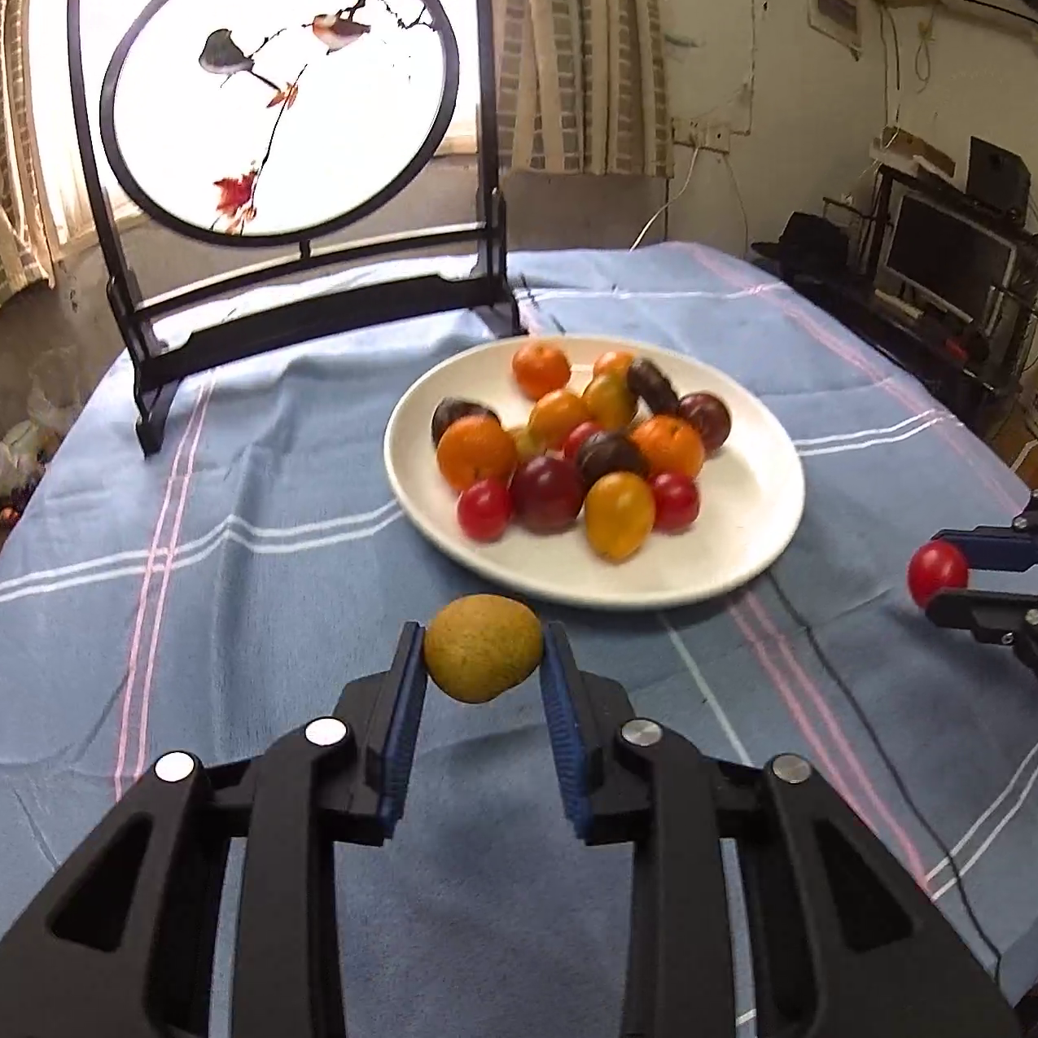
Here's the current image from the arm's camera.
> Could a parallel gripper set to 0.05 meters close around the red tomato seen at 486,503? (yes/no)
Yes.
> How far is the white plate from where the picture was taken?
0.281 meters.
